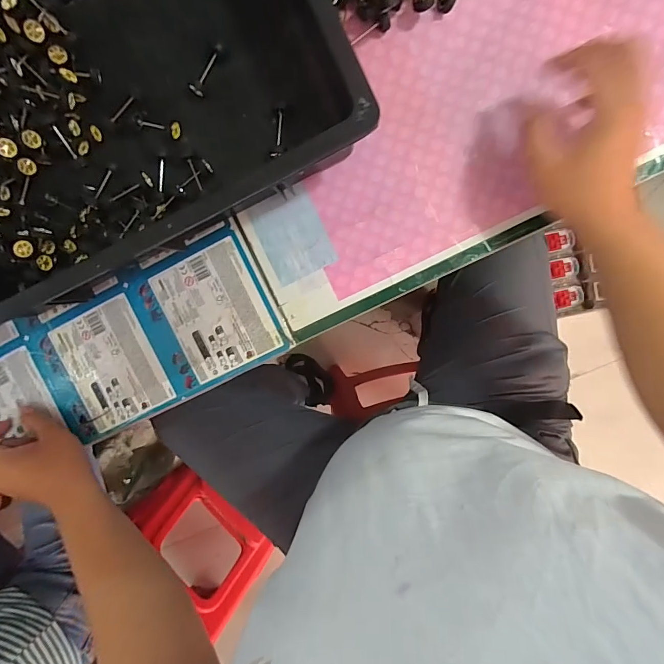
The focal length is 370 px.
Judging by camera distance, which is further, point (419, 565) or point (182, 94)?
point (182, 94)

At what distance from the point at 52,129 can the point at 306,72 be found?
264mm

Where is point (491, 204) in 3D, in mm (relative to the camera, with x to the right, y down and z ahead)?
(162, -129, 379)

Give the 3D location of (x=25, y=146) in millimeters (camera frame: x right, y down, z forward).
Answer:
(-310, -188, 377)

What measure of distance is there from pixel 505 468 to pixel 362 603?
0.473 feet

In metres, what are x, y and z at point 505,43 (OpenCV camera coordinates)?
(0.168, -0.279, 0.361)

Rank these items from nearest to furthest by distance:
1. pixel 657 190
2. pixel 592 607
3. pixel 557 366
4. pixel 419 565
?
pixel 592 607 < pixel 419 565 < pixel 557 366 < pixel 657 190

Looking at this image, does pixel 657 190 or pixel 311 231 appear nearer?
pixel 311 231

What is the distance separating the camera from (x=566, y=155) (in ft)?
0.976

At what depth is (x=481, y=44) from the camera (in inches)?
14.34

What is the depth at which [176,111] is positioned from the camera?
392 millimetres

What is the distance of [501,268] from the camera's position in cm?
51.5

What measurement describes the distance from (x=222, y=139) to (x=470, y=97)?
0.254m

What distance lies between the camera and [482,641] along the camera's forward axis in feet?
0.595

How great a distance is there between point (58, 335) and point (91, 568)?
0.257m

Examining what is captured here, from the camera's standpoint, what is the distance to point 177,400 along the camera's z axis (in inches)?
17.03

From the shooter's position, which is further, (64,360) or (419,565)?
(64,360)

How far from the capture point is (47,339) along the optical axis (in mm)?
438

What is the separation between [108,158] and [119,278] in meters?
0.127

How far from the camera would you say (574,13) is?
0.354 meters

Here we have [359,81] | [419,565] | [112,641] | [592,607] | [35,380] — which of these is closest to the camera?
[592,607]

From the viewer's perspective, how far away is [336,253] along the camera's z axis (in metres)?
0.400

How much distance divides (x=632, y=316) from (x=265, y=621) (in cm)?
38.9
